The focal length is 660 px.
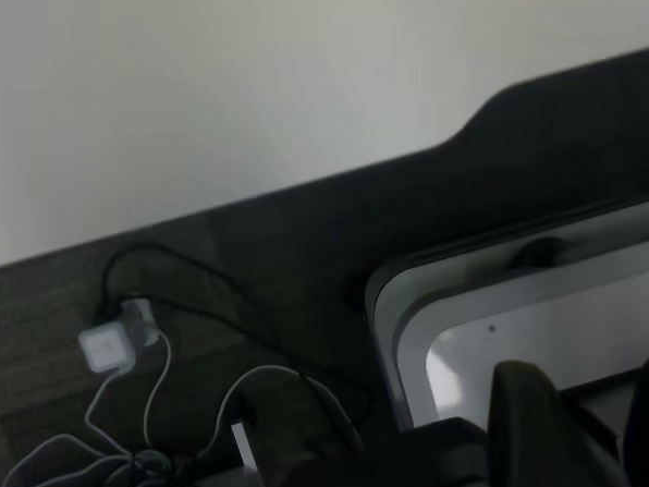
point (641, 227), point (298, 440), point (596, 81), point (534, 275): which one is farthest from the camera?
point (298, 440)

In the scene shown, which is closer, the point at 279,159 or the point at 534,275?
the point at 279,159

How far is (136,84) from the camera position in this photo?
0.42m

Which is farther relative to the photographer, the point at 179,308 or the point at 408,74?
the point at 179,308

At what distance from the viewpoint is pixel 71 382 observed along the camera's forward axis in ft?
4.60

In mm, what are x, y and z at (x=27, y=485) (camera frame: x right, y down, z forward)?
(-633, 518, 1437)

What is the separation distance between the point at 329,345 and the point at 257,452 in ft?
0.94

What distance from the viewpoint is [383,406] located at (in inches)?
57.27

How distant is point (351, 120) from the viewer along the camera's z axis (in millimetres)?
431

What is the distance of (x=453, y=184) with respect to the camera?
1.38m

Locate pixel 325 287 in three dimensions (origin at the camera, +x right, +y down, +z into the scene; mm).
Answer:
(1, 92, 1399)

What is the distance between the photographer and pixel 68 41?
414 millimetres

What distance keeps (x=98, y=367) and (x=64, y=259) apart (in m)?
0.27

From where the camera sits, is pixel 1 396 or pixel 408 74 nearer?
pixel 408 74

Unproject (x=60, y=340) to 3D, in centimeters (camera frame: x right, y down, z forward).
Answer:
(-54.2, 20.0, 138.7)

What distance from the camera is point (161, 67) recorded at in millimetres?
419

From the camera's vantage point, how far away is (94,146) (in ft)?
1.39

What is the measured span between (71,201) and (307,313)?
1.00 metres

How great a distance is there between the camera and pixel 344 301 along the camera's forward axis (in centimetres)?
140.8

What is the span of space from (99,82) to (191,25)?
66 mm

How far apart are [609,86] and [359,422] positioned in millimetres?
874

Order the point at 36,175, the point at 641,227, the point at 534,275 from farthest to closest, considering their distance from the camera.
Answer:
the point at 641,227 → the point at 534,275 → the point at 36,175

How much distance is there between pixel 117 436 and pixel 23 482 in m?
0.22
